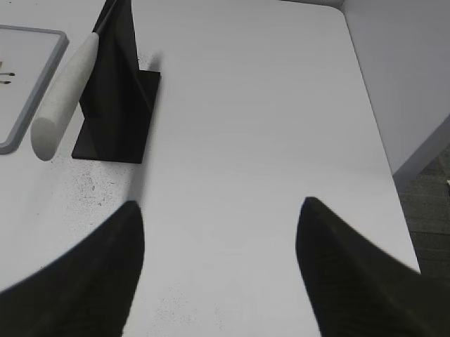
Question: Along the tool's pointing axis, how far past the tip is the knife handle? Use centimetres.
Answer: approximately 15.4 cm

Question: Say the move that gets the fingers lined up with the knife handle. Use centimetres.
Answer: left: 11.2 cm, up: 1.0 cm

